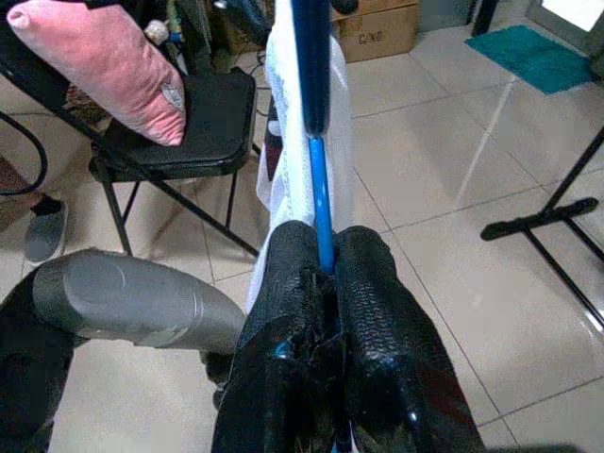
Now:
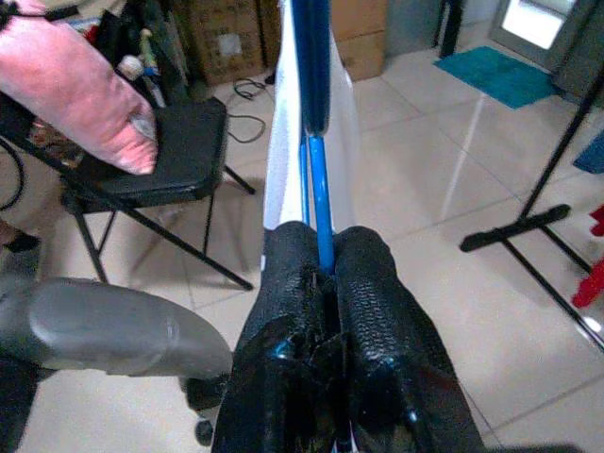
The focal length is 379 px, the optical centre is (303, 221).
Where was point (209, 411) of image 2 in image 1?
hidden
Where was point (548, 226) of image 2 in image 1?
[573, 219]
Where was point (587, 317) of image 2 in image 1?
[603, 311]
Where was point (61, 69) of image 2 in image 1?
[96, 34]
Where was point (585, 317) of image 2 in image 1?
[602, 311]
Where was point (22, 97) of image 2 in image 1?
[58, 63]
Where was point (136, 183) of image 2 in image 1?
[164, 154]
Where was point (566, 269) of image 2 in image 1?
[588, 263]
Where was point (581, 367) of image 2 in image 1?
[594, 361]
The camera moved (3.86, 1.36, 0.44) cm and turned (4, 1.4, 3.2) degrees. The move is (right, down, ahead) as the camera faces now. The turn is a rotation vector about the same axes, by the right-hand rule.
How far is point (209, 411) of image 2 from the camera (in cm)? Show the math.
In image 1: hidden, so can't triangulate
Depth by eye ≈ 63.8 cm
